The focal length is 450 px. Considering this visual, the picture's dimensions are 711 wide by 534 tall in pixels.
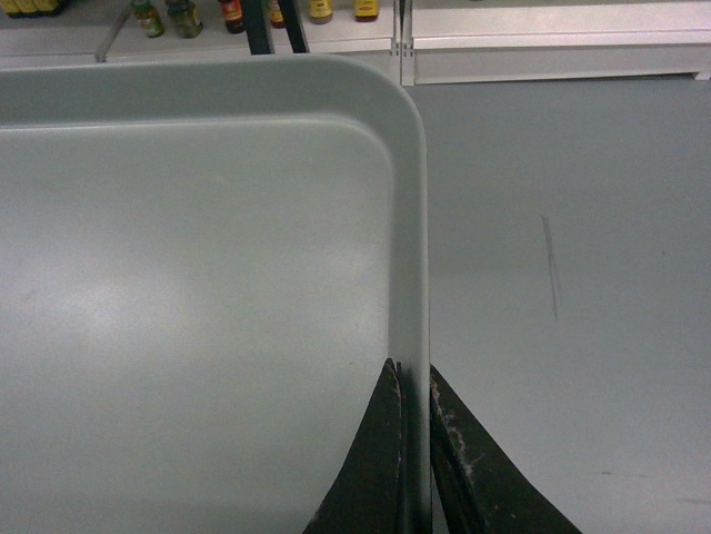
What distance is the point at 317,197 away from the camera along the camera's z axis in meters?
0.127

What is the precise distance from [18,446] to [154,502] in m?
0.038

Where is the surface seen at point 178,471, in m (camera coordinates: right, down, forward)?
(-0.041, 0.044, 0.099)

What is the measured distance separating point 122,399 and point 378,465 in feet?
0.233

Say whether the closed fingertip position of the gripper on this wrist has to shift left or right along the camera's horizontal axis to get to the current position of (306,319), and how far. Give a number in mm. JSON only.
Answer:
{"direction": "left", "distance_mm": 23}

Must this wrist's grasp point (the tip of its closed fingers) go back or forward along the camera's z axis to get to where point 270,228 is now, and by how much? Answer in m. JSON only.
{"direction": "forward", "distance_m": 0.023}

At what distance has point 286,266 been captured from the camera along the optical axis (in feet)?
0.389

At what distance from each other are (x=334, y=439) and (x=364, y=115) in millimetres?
89

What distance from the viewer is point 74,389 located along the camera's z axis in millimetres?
109

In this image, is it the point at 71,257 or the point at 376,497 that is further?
the point at 71,257

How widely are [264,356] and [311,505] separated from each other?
0.035 meters

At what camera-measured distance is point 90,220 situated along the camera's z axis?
13.0cm

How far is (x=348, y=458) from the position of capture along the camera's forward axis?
2.75 inches

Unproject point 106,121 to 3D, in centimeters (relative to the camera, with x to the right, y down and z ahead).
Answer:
(-8.3, -5.0, 14.4)

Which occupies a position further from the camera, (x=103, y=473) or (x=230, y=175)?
(x=230, y=175)

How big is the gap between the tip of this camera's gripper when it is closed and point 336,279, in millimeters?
30

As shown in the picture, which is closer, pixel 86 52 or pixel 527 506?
pixel 527 506

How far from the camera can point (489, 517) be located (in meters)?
0.061

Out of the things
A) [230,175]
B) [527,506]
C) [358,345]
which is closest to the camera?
[527,506]

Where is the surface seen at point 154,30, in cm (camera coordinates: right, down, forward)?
(-64.6, -76.3, 138.4)

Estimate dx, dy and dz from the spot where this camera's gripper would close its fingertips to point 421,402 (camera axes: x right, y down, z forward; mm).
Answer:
(2, 1, -17)

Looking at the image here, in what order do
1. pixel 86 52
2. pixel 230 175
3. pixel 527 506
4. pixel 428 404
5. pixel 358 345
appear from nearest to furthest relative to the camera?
1. pixel 527 506
2. pixel 428 404
3. pixel 358 345
4. pixel 230 175
5. pixel 86 52

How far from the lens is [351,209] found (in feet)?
0.408

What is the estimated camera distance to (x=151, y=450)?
4.00 inches

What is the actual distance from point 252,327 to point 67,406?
1.88 inches

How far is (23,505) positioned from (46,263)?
0.062 meters

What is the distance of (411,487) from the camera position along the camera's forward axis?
88mm
